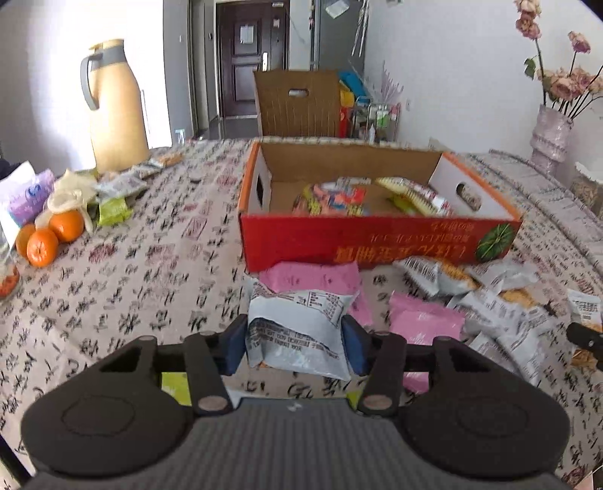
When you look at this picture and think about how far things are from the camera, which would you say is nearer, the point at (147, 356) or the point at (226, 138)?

It's the point at (147, 356).

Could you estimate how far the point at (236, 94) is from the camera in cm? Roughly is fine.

The depth is 404 centimeters.

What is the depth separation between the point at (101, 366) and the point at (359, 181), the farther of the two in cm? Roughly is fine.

Approximately 39 centimeters.

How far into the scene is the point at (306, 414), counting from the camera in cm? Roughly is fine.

About 6 centimeters from the camera.

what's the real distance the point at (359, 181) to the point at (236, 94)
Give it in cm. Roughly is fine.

Estimated: 449 centimeters.

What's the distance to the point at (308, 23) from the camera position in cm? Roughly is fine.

Close to 332 centimeters.

